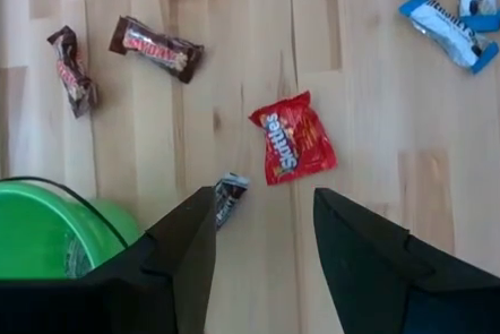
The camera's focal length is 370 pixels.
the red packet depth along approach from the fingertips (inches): 9.0
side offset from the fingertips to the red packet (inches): 1.8 to the right
